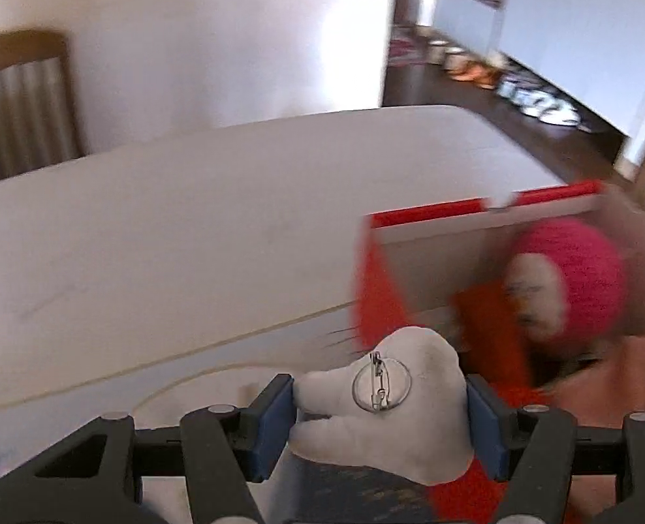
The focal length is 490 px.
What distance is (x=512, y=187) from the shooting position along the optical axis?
0.510 m

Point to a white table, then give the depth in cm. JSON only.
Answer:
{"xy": [123, 239], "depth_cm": 43.2}

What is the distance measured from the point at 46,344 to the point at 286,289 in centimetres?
20.8

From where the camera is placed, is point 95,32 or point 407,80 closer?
point 95,32

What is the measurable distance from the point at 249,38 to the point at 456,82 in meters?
1.660

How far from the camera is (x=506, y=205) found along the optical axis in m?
0.320

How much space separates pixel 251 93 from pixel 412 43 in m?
1.967

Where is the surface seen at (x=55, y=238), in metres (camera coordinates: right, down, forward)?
(-0.265, -0.023, 0.429)

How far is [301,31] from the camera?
1.206 metres

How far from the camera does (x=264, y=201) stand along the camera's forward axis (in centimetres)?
47.4

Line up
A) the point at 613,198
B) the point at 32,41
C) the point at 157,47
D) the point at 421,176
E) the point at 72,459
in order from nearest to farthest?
the point at 72,459 → the point at 613,198 → the point at 421,176 → the point at 32,41 → the point at 157,47

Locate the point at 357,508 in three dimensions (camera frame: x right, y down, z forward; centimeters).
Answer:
(1.8, 15.1, 27.3)

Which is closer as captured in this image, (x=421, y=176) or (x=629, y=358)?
(x=629, y=358)

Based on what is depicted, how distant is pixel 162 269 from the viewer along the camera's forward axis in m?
0.407

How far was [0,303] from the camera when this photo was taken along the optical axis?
0.371 meters

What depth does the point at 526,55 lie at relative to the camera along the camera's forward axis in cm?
224.6

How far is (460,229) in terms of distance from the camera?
0.320 meters

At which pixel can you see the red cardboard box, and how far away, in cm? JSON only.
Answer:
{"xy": [377, 284], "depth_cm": 28.0}

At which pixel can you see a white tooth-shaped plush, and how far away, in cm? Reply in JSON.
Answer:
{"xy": [384, 408], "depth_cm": 12.8}

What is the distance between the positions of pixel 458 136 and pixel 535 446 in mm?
552
